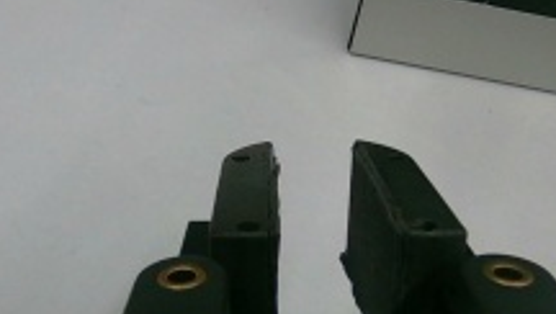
Which one is more in the foreground, pixel x=438, y=127 or pixel x=469, y=294? Format: JSON
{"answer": "pixel x=469, y=294"}

Give the depth of pixel x=366, y=173 relative to the camera. Answer in centimetres. Format: JSON
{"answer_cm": 10.0}

Which is nearer in depth, pixel x=546, y=166 or pixel x=325, y=230? Format: JSON
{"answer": "pixel x=325, y=230"}

I need to know which of pixel x=114, y=204 and pixel x=168, y=60 is farther from the camera. Format: JSON
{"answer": "pixel x=168, y=60"}

